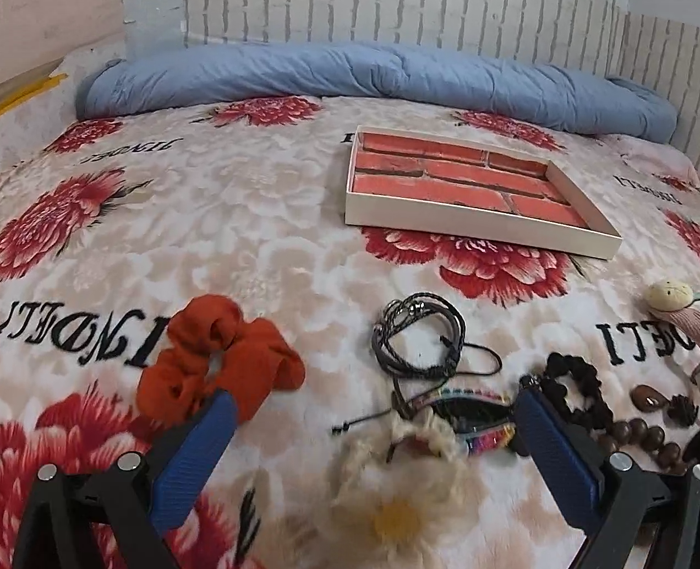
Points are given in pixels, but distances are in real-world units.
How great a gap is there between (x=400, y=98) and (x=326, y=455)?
87.1 centimetres

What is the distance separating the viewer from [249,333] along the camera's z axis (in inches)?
7.57

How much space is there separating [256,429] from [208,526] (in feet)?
0.208

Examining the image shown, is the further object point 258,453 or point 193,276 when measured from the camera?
point 193,276

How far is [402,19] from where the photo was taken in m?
0.960

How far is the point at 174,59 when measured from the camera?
0.736 m

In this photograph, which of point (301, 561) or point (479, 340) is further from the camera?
point (479, 340)

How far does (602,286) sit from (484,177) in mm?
235

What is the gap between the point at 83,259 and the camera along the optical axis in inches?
10.99

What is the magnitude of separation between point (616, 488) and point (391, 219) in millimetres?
295

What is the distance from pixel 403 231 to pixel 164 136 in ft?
1.807

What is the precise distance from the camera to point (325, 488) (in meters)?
0.151

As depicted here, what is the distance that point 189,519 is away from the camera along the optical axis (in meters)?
0.127

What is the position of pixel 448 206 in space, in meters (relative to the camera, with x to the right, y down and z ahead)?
(0.092, -0.074, 0.305)

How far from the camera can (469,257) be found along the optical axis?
0.310 m

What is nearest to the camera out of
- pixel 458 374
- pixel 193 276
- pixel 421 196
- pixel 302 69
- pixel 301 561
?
pixel 301 561

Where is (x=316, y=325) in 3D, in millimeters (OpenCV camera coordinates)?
(-24, 29, 240)

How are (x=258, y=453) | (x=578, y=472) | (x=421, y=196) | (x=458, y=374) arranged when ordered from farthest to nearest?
(x=421, y=196) > (x=458, y=374) > (x=258, y=453) > (x=578, y=472)

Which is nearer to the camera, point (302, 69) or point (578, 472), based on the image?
point (578, 472)

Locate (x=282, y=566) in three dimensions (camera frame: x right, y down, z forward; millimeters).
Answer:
(-35, 131, 117)

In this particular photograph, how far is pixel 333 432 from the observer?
17.8 cm

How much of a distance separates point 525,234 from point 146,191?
18.38 inches

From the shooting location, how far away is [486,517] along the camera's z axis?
134mm
